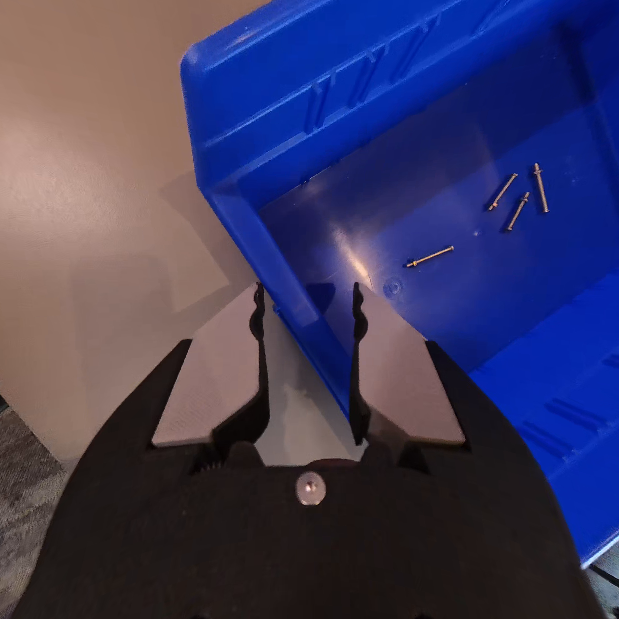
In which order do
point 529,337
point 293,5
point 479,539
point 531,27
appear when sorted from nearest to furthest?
1. point 479,539
2. point 293,5
3. point 531,27
4. point 529,337

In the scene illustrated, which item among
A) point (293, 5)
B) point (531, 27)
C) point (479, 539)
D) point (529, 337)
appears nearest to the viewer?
point (479, 539)

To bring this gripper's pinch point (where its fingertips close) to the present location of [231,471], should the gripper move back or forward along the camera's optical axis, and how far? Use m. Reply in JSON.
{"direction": "back", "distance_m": 0.101}

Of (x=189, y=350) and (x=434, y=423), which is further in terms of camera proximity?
(x=189, y=350)

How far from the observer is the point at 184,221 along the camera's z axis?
0.517 ft

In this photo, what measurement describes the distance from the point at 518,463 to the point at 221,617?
6.3 centimetres

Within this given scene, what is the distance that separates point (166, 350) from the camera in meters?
0.16

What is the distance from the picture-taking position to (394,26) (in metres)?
0.09

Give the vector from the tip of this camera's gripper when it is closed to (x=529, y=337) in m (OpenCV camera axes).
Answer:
(0.171, 0.036, 0.050)

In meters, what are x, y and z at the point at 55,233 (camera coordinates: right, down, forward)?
(-0.143, -0.043, 0.147)

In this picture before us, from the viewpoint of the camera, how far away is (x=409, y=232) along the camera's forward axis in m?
0.18

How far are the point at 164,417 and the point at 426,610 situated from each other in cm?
6.3

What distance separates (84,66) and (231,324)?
0.556 feet

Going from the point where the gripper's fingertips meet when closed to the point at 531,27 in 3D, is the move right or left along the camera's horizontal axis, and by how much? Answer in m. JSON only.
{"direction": "right", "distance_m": 0.132}

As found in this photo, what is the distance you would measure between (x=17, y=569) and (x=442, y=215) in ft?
5.13

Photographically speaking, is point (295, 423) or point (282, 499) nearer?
point (282, 499)

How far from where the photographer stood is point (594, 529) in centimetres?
10.8

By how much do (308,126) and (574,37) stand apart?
0.753ft

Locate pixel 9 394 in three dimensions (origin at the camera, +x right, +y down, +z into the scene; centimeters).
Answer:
(-17.5, 4.9, 15.2)

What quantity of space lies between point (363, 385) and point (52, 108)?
0.21 meters

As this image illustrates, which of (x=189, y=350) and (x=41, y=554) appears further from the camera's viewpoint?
(x=189, y=350)

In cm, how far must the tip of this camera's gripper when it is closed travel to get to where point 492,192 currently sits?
15.3

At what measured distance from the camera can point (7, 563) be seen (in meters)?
0.85

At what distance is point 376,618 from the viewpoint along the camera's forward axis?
0.04m

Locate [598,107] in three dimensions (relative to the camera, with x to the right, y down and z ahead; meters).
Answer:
(0.213, -0.149, 0.192)

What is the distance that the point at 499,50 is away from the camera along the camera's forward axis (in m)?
0.16

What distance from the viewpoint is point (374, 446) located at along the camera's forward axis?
60mm
